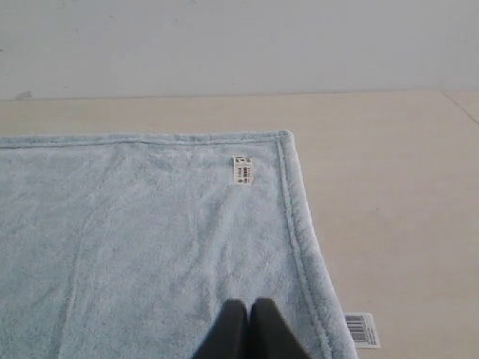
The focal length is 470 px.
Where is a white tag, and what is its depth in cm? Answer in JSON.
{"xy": [361, 325], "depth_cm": 33.2}
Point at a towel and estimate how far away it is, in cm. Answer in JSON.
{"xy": [101, 249], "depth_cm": 38.6}
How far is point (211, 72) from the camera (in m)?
0.643
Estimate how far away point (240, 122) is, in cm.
59.5
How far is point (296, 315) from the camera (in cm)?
33.3
